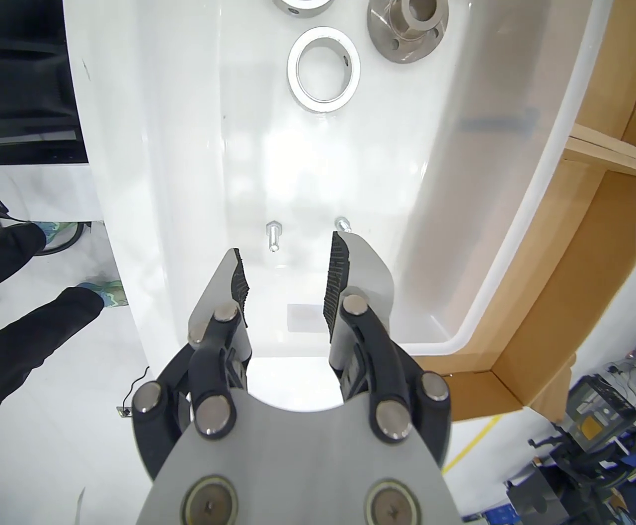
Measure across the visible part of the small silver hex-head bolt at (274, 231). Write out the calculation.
Actual size ≈ 2.9 cm
Endpoints: (274, 220), (274, 252)
Size in the image = 252 − 220 = 32 px
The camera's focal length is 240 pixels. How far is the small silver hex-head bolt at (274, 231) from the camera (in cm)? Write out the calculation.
Depth = focal length × actual size / size in the image = 240 × 2.9 / 32 = 21.8 cm
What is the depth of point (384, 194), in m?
0.209
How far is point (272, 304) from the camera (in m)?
0.195
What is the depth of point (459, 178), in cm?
17.4
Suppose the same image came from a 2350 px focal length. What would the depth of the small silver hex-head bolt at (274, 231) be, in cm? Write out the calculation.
Depth = focal length × actual size / size in the image = 2350 × 2.9 / 32 = 213.0 cm
